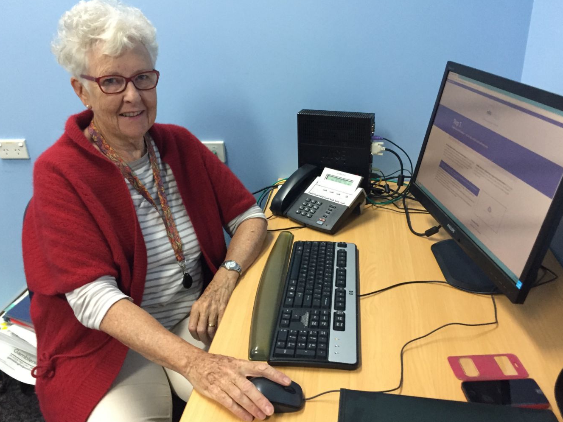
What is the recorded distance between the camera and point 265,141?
1.57 metres

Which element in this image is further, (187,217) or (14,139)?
(14,139)

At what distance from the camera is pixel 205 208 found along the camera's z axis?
1245 millimetres

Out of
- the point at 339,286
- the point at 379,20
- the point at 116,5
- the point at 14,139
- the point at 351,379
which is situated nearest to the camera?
the point at 351,379

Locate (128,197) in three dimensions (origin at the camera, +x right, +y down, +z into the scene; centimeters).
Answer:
(-39, -3, 107)

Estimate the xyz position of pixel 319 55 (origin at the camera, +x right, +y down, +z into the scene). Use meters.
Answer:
(0.13, -0.52, 1.41)

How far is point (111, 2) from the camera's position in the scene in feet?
3.56

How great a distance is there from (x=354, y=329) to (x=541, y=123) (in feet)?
1.65

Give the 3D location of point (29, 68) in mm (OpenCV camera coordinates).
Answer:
(-899, -509, 1492)

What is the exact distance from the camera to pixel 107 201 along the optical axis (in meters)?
1.04

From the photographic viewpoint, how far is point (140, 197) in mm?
1122

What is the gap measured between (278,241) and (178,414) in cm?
57

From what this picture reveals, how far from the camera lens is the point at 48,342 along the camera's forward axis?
3.43 ft

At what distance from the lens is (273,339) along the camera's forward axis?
30.8 inches

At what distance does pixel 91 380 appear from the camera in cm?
98

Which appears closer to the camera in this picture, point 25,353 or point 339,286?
point 339,286

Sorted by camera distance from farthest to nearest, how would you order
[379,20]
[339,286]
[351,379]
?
[379,20] > [339,286] > [351,379]

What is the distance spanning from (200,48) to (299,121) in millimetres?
433

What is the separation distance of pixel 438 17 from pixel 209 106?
0.82 meters

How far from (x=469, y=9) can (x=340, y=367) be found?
116 cm

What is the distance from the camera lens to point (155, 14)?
4.60ft

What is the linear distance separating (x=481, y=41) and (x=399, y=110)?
0.32 metres

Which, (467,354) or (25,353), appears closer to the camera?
(467,354)
